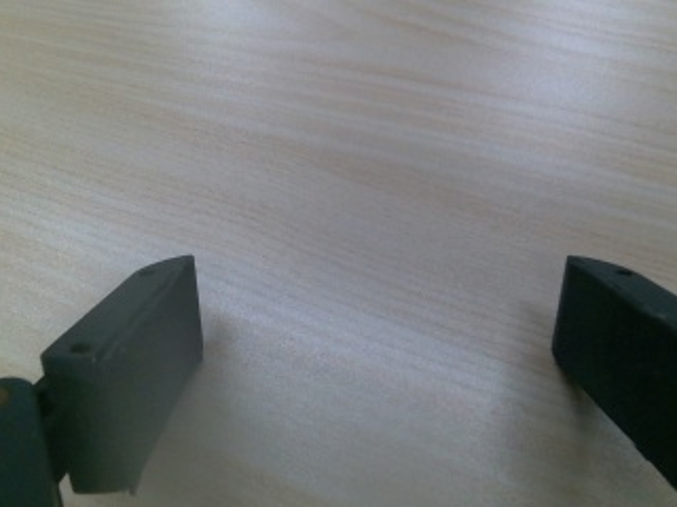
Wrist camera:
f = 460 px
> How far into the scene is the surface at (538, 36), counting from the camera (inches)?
It's 6.1 in away.
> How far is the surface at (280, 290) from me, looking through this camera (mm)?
Looks like 110 mm.
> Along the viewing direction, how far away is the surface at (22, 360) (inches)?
Close to 4.0 in.
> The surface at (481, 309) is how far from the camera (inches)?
Estimated at 4.2 in.
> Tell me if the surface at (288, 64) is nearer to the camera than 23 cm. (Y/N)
Y.
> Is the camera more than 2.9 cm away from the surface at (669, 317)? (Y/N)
Y.
